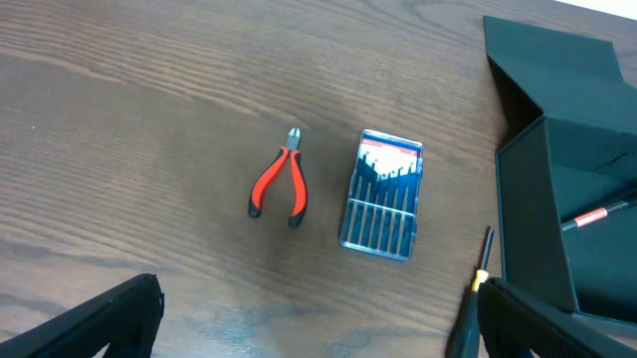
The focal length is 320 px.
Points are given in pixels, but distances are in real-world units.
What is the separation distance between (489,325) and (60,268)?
340 mm

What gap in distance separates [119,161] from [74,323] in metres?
0.310

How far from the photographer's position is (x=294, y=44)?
417 mm

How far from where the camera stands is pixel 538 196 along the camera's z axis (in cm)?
30.0

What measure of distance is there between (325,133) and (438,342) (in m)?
0.235

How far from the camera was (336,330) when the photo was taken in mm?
285

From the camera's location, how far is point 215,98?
0.371 metres

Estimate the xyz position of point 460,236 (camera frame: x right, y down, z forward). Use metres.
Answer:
(0.144, 0.058, 0.332)

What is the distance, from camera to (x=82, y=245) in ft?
0.958

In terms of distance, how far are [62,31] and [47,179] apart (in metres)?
0.201

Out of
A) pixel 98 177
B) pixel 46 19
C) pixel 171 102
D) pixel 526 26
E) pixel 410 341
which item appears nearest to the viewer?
pixel 410 341

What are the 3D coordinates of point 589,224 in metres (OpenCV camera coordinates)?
(0.296, 0.049, 0.352)

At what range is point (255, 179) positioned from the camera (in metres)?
0.335

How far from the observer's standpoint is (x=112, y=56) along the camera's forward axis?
0.381 meters

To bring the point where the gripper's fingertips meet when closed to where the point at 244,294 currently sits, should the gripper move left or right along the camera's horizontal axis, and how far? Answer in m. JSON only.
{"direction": "left", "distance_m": 0.067}

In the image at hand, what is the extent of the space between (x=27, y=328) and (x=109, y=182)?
0.135 m

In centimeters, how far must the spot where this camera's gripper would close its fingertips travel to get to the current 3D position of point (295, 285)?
21.2

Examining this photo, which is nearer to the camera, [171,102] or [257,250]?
[257,250]

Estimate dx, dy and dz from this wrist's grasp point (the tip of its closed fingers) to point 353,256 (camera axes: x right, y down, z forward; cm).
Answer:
(3.3, 4.0, 21.8)

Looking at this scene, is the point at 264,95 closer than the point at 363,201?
No

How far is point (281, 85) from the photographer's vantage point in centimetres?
38.8

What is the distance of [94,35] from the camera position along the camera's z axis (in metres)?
0.391

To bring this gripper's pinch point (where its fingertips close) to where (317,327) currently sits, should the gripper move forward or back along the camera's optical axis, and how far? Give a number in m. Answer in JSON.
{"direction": "forward", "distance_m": 0.189}

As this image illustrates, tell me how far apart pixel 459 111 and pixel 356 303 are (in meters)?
0.262

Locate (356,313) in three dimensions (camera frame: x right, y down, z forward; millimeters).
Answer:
(33, 122, 292)

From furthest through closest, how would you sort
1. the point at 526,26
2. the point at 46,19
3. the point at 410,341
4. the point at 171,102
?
the point at 526,26 → the point at 46,19 → the point at 171,102 → the point at 410,341

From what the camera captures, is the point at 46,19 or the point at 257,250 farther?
the point at 46,19
